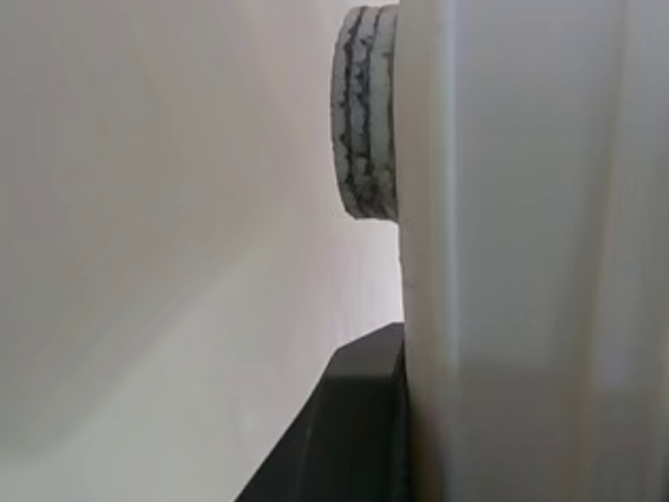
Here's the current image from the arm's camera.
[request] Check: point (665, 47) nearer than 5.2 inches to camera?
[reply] yes
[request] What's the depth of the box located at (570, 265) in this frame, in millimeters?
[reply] It's 62 millimeters away.
